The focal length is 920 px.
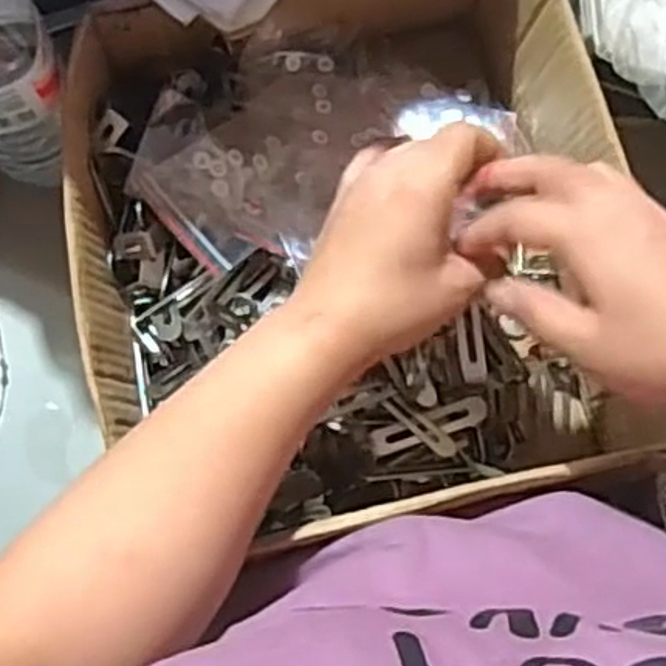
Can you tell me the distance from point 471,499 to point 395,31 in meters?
0.291

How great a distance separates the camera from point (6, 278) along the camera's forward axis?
0.573 metres

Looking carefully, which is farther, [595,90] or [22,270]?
[22,270]

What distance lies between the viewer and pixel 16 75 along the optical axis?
0.432m

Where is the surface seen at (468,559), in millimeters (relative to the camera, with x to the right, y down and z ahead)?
(55, 92, 390)

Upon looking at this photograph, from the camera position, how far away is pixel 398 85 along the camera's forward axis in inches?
22.34

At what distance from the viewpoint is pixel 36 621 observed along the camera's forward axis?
13.97 inches

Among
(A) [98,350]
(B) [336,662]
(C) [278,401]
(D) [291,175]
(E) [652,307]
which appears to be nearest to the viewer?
(B) [336,662]

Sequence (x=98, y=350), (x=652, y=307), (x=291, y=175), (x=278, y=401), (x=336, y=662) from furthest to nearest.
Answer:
(x=291, y=175), (x=98, y=350), (x=278, y=401), (x=652, y=307), (x=336, y=662)

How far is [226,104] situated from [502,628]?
356 mm

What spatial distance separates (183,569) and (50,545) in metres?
0.054

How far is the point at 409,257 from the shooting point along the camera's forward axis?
16.06 inches

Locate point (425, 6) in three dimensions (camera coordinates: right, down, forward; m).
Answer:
(0.055, -0.195, 0.547)

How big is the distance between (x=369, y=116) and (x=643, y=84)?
15.9 centimetres

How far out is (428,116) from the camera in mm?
551

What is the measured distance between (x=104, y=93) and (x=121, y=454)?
22.2 cm

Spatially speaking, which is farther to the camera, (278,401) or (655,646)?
(278,401)

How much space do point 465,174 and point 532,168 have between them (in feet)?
0.096

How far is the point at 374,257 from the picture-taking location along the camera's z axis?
0.407 meters

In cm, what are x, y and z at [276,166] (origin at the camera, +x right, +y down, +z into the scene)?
(-3.3, -9.7, 53.0)

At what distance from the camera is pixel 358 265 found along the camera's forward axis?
1.337ft

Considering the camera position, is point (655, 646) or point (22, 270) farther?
point (22, 270)

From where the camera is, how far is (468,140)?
1.363ft
